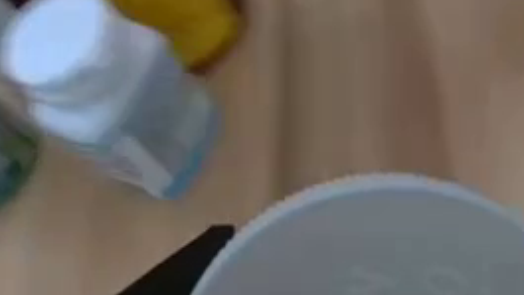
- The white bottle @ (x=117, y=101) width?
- 5 centimetres
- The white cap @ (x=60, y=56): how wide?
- 4 centimetres
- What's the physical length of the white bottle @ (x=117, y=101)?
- 9 centimetres
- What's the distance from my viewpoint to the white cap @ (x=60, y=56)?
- 20 centimetres
